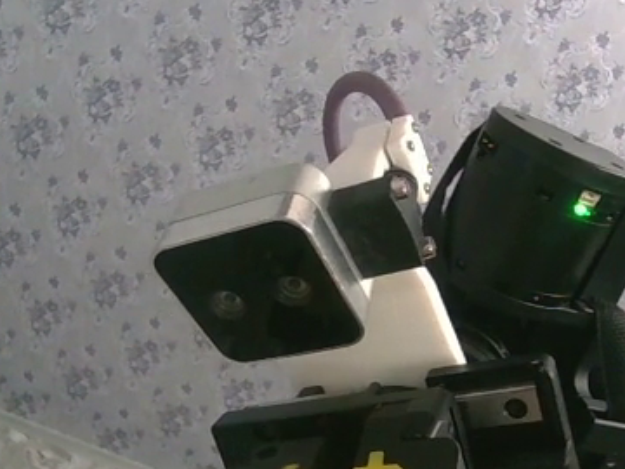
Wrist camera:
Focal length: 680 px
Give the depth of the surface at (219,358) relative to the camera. 0.774m.
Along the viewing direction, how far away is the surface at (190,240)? 0.157m.
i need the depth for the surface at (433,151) 0.668m.
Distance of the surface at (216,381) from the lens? 0.785m.
